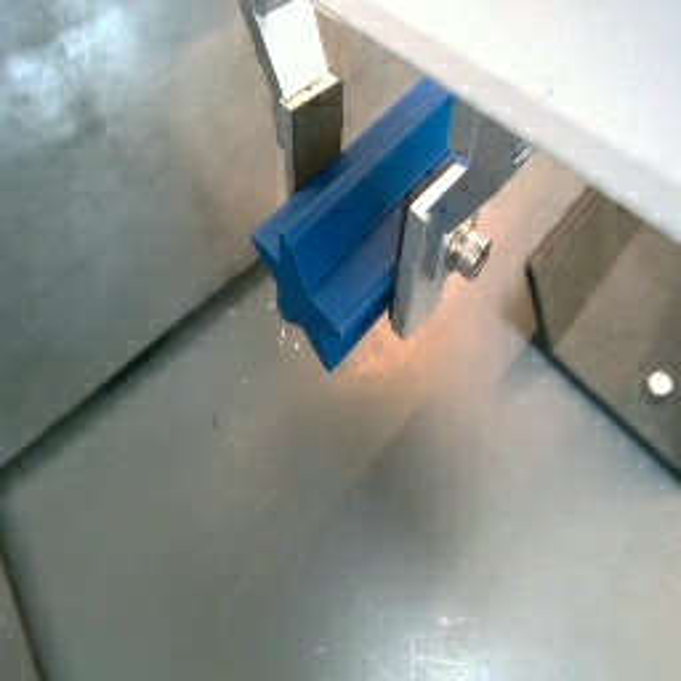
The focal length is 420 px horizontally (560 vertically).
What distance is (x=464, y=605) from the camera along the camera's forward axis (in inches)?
6.92

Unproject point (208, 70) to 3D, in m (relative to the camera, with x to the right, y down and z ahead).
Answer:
(-0.070, -0.116, 0.233)

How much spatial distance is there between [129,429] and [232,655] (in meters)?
0.099

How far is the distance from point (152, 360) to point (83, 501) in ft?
0.206

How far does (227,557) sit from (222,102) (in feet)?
0.603

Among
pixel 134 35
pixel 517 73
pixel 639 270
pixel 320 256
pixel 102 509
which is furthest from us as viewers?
pixel 639 270

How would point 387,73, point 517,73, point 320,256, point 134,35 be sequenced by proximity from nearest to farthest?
point 517,73 → point 320,256 → point 134,35 → point 387,73

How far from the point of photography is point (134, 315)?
0.220m

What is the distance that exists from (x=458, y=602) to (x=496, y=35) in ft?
0.540

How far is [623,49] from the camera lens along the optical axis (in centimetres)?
6.0

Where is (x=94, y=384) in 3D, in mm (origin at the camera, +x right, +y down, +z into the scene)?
(-122, 16, 212)

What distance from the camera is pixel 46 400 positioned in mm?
203

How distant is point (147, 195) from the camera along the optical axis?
0.724ft

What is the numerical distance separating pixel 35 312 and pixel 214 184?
102 millimetres

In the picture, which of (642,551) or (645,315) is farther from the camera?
(645,315)

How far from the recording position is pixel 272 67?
129 mm

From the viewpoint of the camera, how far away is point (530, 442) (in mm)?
207

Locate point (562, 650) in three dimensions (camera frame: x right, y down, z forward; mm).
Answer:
(94, 94, 168)

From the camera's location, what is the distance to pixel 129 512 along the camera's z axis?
194 mm

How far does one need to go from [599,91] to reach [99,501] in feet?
0.719

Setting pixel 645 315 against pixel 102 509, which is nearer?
pixel 102 509

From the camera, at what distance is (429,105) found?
15.6 cm

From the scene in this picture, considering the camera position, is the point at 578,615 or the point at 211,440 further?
the point at 211,440
